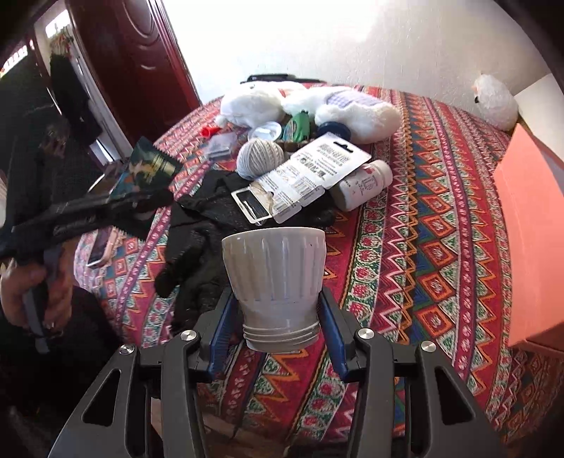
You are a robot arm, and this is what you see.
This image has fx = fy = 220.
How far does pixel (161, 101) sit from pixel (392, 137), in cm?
158.8 centimetres.
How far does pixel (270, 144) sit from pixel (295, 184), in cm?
7.9 centimetres.
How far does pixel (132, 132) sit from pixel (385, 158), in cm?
189.2 centimetres.
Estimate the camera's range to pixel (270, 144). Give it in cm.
28.4 centimetres.
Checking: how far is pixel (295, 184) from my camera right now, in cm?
25.6 centimetres.
